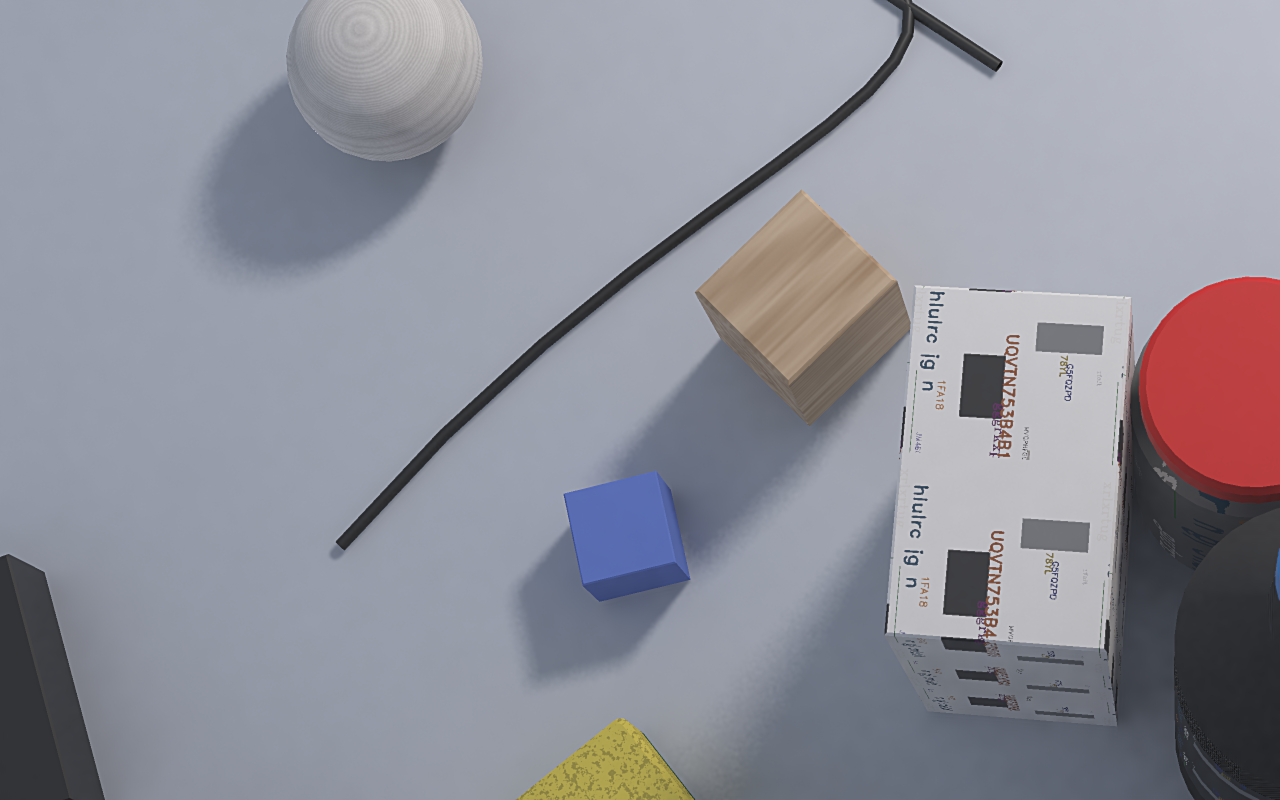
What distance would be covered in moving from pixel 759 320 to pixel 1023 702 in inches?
5.74

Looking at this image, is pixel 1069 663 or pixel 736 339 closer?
pixel 1069 663

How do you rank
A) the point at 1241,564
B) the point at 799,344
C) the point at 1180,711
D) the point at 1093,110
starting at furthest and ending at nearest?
the point at 1093,110
the point at 799,344
the point at 1180,711
the point at 1241,564

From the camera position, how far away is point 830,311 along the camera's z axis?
97.3 cm

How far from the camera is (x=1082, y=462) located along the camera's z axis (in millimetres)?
851

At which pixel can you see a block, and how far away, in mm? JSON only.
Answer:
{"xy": [805, 307], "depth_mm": 975}

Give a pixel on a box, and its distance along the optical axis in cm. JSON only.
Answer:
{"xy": [1014, 504], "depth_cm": 85.1}

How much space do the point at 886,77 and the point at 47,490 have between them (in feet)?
1.060

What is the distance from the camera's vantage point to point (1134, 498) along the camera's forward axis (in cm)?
100.3

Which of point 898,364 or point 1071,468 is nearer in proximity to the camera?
point 1071,468

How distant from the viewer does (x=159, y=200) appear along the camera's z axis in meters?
1.086

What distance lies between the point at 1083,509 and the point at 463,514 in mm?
265

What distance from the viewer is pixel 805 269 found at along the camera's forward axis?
0.978 m

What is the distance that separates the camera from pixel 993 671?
0.896 m

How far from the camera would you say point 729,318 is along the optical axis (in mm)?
978

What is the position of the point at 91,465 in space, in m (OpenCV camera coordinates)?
(-0.190, 0.023, 1.067)

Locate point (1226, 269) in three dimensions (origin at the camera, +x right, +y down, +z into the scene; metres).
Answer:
(0.194, -0.043, 1.016)

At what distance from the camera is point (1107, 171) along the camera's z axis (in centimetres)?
103.0

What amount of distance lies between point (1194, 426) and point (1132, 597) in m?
0.136
